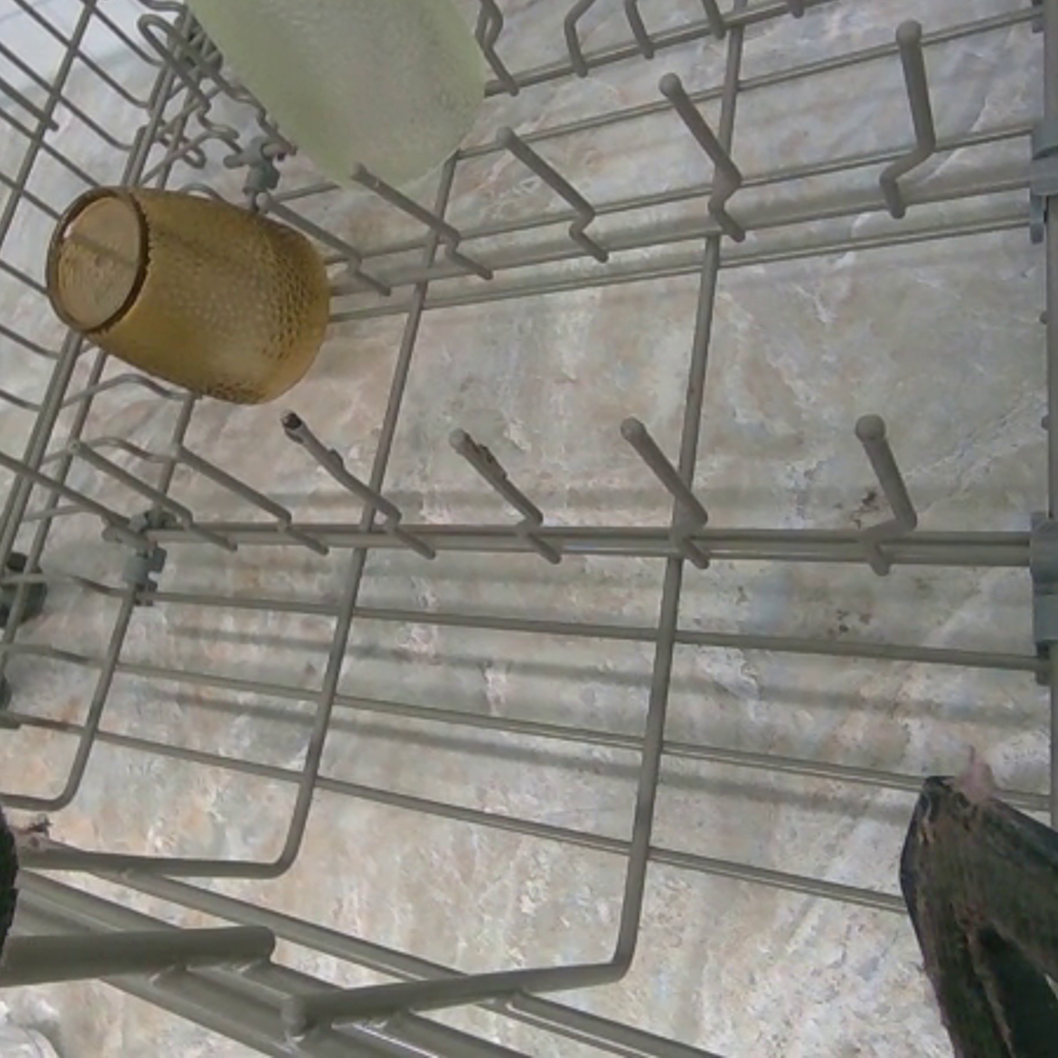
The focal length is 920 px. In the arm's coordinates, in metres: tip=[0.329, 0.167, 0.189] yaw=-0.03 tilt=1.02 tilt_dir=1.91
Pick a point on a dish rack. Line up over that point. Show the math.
Dish rack: at (633, 41)
Where the gripper would land: (813, 904)
Error right in the picture ≈ -0.013 m
Error up in the picture ≈ 0.324 m
Picture right, in the arm's axes = (cos(yaw), sin(yaw)) = (cos(-0.03), sin(-0.03)) = (1.000, -0.030)
Picture up, in the arm's axes = (-sin(yaw), cos(yaw)) = (0.030, 1.000)
Move = error right * picture right + error up * picture up = -0.013 * (1.000, -0.030) + 0.324 * (0.030, 1.000) = (-0.003, 0.324) m
Goal = tip + move = (0.329, 0.167) + (-0.003, 0.324) = (0.326, 0.491) m
Length of the move = sqrt((-0.003)^2 + 0.324^2) = 0.324 m
Lined up already (within 0.02 m)? 0.324 >= 0.02, so no
